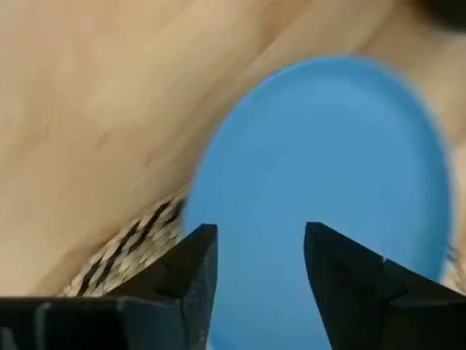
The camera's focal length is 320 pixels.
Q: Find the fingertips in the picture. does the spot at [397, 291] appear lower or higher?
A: lower
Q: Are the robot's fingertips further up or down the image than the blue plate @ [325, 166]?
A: down
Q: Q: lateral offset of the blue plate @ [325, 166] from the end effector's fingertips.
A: right: 4.8 cm
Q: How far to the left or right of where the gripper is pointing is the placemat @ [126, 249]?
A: left: 6.8 cm
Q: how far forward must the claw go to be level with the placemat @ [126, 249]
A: 4.7 cm
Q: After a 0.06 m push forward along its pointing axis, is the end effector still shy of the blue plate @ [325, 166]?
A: yes
